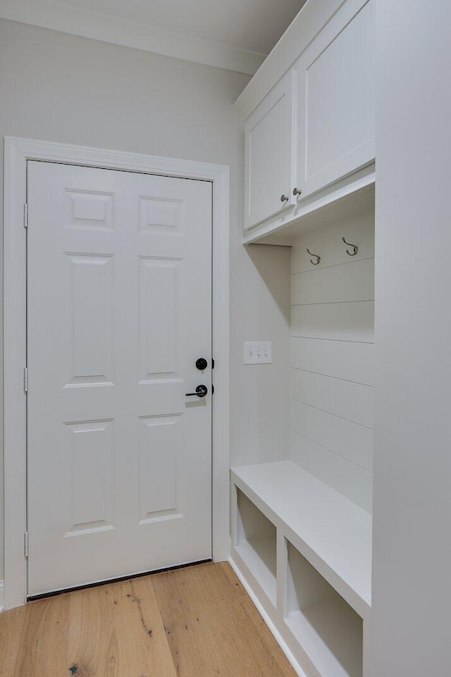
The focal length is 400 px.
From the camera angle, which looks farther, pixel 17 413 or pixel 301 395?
pixel 301 395

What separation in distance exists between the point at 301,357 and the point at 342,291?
18.4 inches

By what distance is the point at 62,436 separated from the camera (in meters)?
1.81

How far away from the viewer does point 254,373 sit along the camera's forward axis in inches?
84.1

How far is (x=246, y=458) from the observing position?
6.99 feet

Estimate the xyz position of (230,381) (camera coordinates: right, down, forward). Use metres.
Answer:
(0.03, 0.22, 2.09)

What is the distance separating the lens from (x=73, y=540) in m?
1.84

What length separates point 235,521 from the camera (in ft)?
6.83

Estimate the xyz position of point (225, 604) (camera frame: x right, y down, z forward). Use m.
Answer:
(0.00, 1.16, 1.79)

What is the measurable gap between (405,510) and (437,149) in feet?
2.44

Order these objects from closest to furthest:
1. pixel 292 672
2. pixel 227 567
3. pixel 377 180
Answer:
pixel 377 180 → pixel 292 672 → pixel 227 567

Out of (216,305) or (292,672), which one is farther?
(216,305)

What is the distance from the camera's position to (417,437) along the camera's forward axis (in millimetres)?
847

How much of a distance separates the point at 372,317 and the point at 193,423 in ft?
3.32

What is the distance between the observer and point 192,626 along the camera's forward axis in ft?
5.44

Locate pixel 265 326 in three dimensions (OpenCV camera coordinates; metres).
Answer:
(0.21, -0.07, 2.15)

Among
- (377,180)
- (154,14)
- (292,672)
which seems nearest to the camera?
(377,180)

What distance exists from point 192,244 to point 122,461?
43.8 inches

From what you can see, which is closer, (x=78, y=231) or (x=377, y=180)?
(x=377, y=180)

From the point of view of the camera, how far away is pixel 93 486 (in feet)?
6.12

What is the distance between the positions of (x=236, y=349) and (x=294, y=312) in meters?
0.38

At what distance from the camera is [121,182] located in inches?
72.3

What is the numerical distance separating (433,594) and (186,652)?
1.12m
